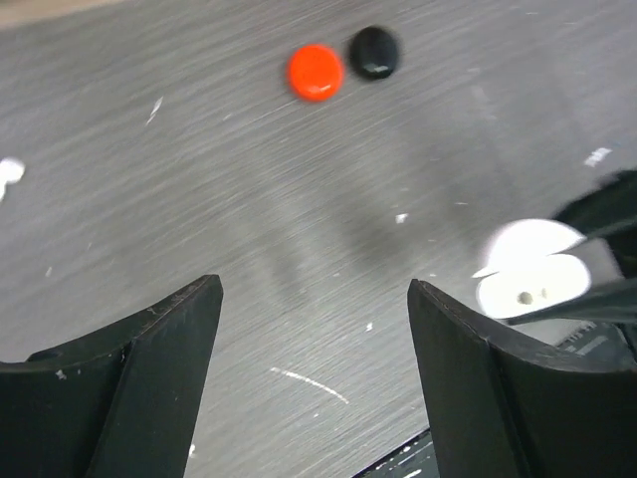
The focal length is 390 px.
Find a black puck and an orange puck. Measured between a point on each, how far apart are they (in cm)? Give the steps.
Black puck: at (374, 54), depth ≈ 35.4 cm
Orange puck: at (315, 69), depth ≈ 34.1 cm
Gap in the image plane ≈ 5.8 cm
Depth gap = 35.4 − 34.1 = 1.3 cm
Distance = √(gap in the image plane² + depth gap²) = √(5.8² + 1.3²) = 5.9 cm
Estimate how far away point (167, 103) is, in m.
0.34
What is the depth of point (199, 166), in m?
0.34
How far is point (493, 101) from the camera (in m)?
0.40
